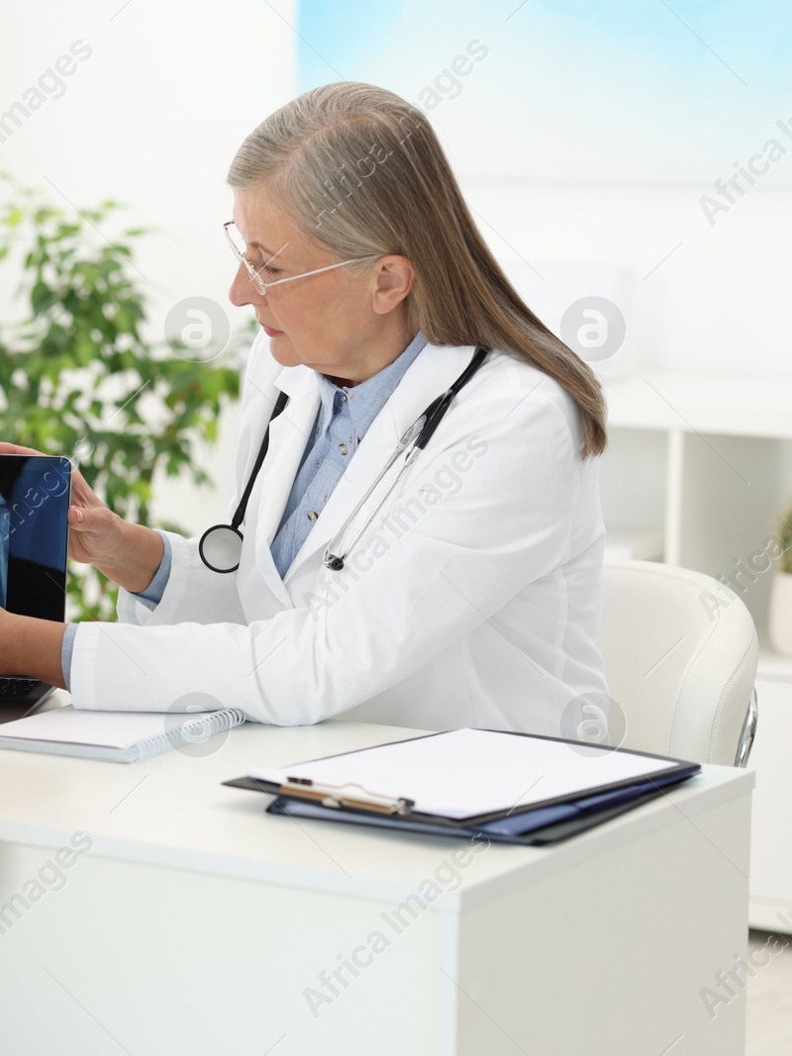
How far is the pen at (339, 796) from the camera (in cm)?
327.6
